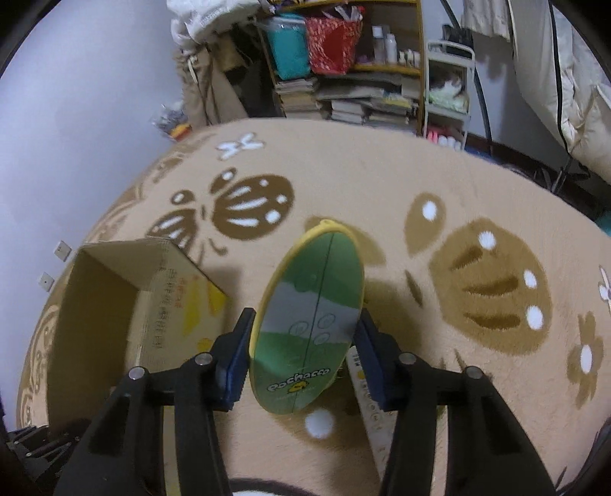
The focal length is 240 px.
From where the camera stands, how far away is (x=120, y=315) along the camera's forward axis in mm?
212

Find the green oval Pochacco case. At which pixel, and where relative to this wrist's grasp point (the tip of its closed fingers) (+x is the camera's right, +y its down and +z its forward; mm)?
(309, 324), offset (1, -7, -35)

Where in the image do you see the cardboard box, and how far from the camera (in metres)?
(115, 305), 0.205 metres

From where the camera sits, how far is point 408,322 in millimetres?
187

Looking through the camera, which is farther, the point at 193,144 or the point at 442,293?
the point at 193,144

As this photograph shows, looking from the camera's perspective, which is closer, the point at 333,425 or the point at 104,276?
the point at 333,425

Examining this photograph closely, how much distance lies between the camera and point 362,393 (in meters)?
0.153

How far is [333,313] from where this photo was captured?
0.098 meters

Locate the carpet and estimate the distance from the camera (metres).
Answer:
(382, 183), 0.279 metres

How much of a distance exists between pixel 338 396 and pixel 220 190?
29.9 centimetres

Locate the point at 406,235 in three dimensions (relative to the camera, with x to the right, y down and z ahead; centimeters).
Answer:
(10.8, -1.9, 23.1)

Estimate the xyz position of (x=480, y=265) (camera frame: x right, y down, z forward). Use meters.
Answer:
(0.182, 0.012, 0.193)

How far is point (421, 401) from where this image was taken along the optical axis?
0.175 feet

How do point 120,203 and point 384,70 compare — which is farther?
point 384,70

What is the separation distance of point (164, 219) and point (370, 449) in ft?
1.259

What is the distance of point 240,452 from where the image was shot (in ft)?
0.487

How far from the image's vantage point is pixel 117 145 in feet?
2.700

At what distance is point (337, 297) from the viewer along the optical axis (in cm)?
9.5

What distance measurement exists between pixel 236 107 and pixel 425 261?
1.148 metres

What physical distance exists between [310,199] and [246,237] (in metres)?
0.089
